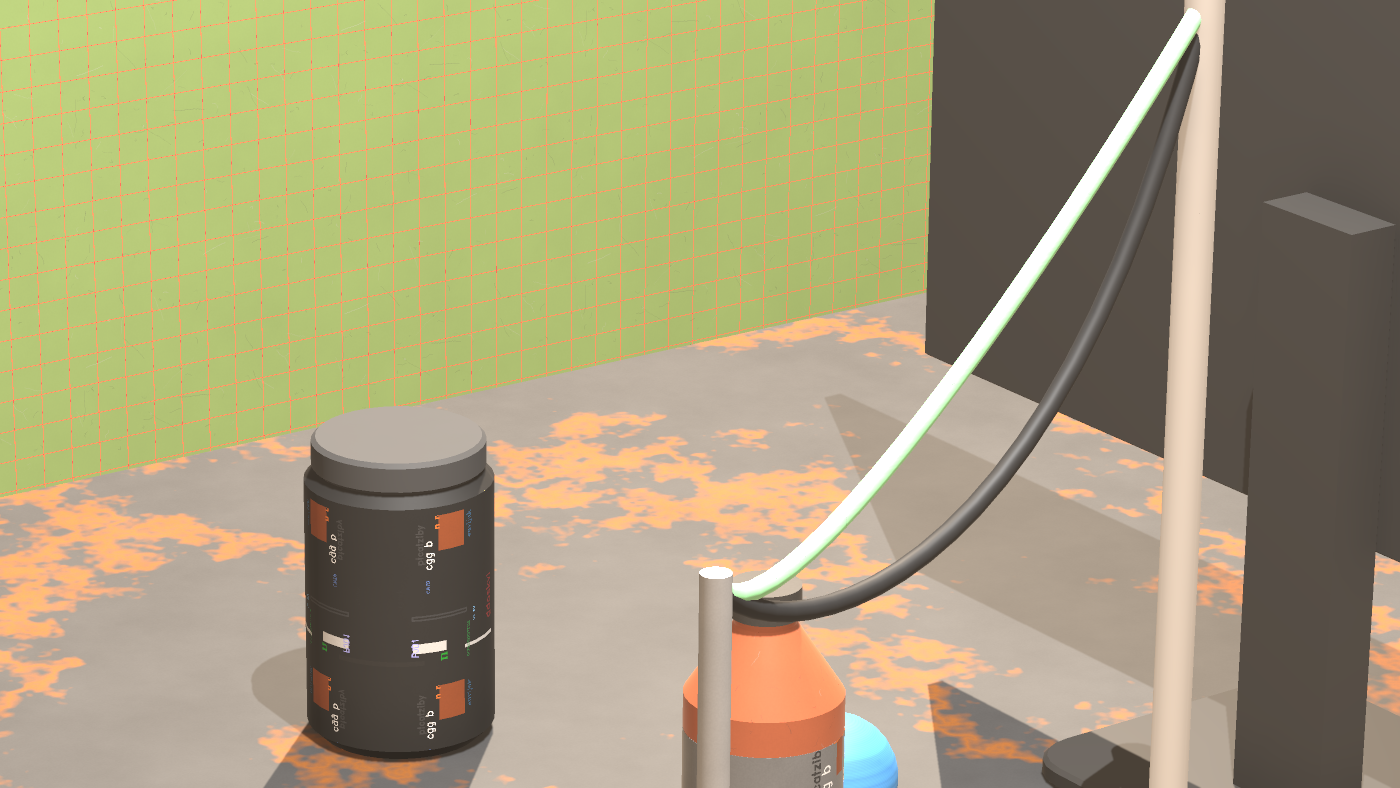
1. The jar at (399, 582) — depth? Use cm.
224cm
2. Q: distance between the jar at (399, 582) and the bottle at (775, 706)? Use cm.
26cm
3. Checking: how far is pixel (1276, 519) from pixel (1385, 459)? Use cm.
6cm
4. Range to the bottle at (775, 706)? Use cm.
204cm
